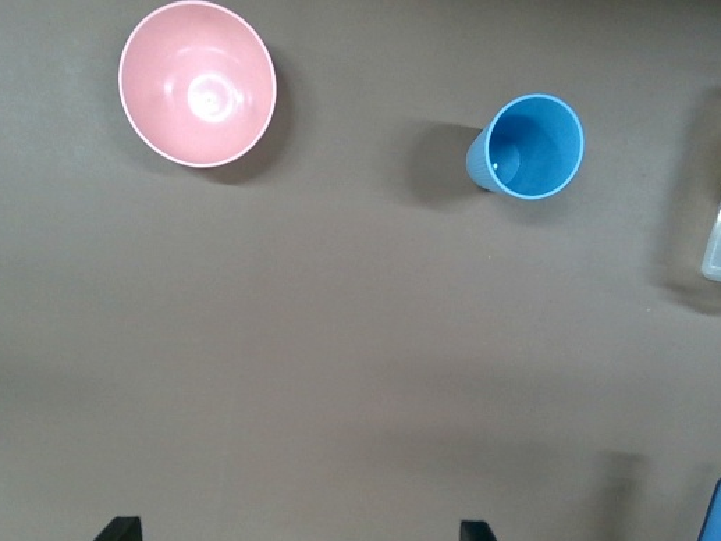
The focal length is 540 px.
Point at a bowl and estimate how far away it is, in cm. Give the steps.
Position in the image: (196, 75)
Edges: (128, 118), (266, 49)
Span in the image = √((266 - 128)² + (118 - 49)²) = 154 px
Real span ≈ 13.7 cm
Distance from the camera = focal length × real span / span in the image = 540 × 13.7 / 154 = 48.0 cm
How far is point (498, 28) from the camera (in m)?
0.520
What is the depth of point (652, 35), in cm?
52.9
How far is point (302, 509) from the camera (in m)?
0.615
